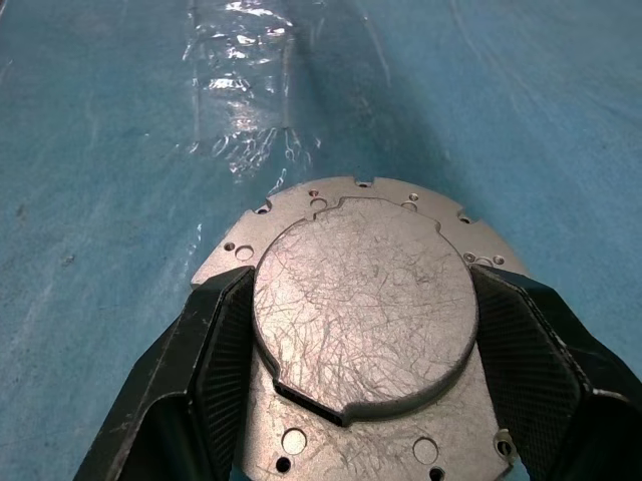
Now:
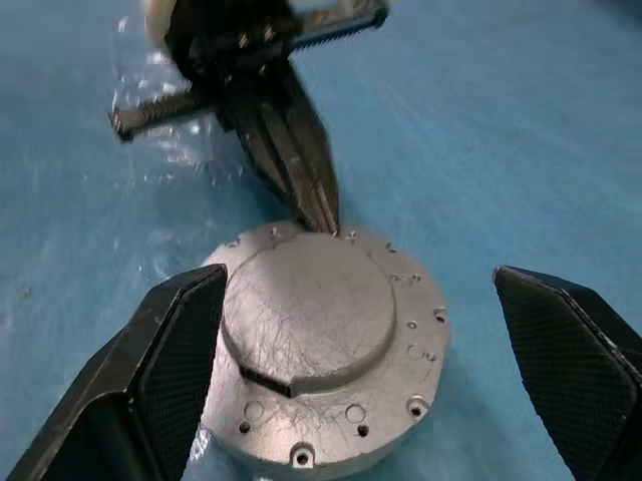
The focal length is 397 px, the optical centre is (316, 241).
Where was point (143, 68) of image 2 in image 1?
[222, 15]
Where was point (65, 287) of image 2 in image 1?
[111, 257]
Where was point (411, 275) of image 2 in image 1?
moved
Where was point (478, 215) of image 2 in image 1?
[613, 232]
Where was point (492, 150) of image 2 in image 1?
[635, 149]
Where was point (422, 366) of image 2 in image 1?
moved
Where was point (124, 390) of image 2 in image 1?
on the gripper
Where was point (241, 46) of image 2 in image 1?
out of view
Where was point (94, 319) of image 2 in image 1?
[137, 299]
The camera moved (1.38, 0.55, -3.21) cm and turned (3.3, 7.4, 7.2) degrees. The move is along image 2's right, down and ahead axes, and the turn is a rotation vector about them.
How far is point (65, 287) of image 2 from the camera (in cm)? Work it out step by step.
In image 1: (111, 257)
Lens distortion: small
Without the rotation = (111, 257) rotated by (-3.3, -7.4, -7.2) degrees = (45, 313)
Parallax in y = 313 - 287 = 26 px
Pixels from centre = 313 - 241 = 72 px
Depth = (focal length · move down - pixels from centre · move ahead) / parallax = (397 · 0.55 - 72 · (-3.21)) / 26 = (218.35 - (-231.12)) / 26 = 449.47 / 26 = 17.3 cm
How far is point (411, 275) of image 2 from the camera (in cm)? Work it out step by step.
In image 1: it moved, so can't triangulate
Estimated depth ≈ 13.9 cm
